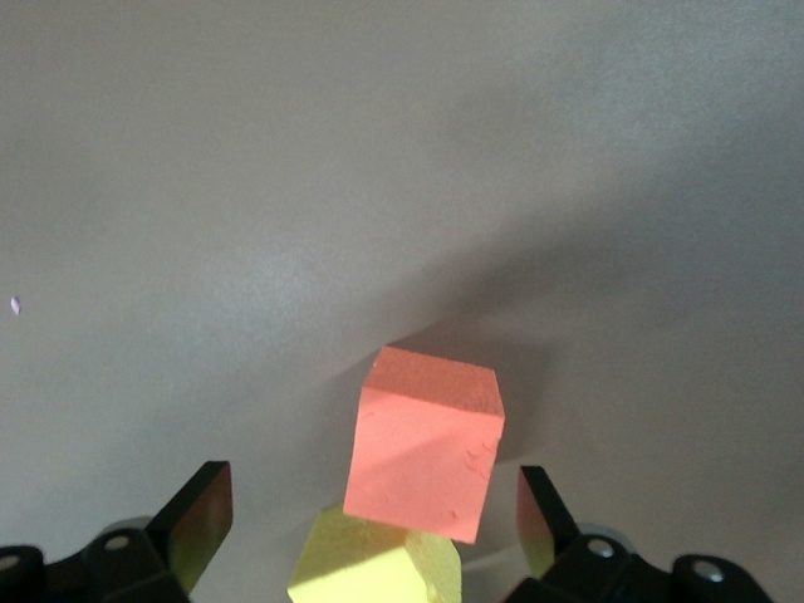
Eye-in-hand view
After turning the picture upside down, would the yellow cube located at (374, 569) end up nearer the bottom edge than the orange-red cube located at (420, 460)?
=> no
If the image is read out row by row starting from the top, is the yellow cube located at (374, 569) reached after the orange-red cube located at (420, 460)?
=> yes
